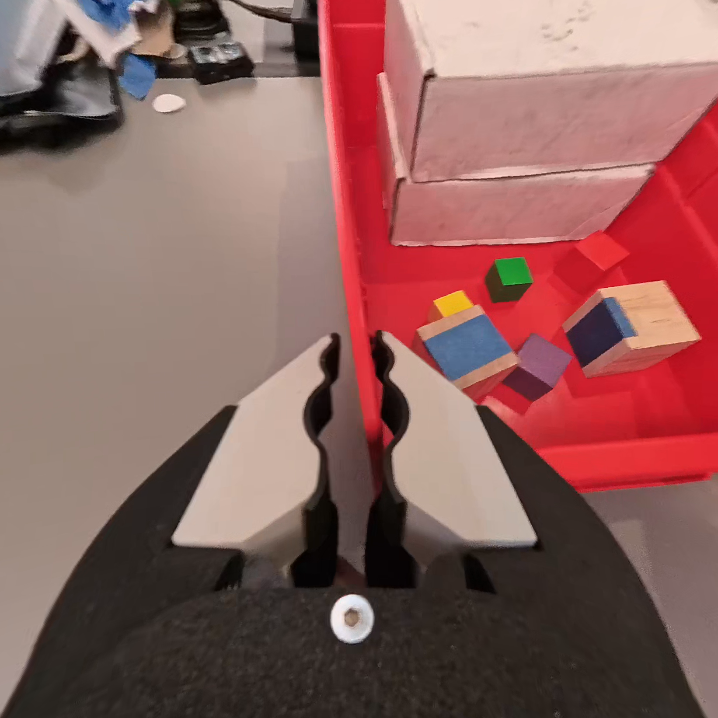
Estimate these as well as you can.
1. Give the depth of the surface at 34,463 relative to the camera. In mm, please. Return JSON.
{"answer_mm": 187}
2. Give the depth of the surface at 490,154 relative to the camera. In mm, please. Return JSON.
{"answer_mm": 197}
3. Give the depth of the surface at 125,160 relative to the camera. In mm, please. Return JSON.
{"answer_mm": 291}
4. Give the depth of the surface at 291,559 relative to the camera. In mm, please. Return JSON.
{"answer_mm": 71}
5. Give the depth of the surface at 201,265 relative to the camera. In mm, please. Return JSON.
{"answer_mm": 248}
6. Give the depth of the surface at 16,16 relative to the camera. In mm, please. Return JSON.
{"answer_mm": 302}
